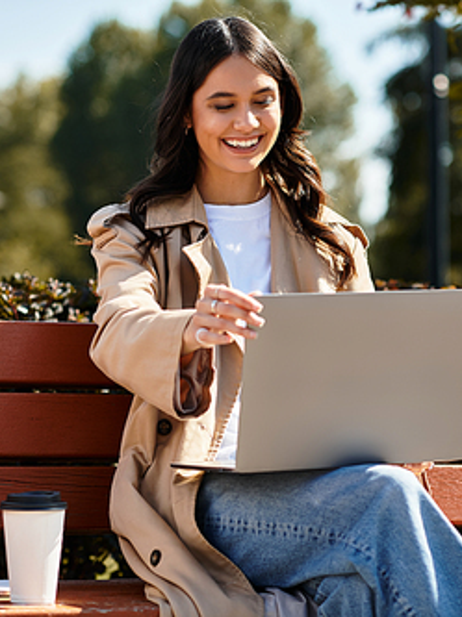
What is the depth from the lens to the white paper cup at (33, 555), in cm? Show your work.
Opposite edges: (33, 490), (33, 604)
True span parallel to the image plane ≈ 23.5 cm
Span in the image = 604 - 490 = 114 px
Focal length ≈ 1010 px
Depth = focal length × true span / span in the image = 1010 × 23.5 / 114 = 208.2 cm
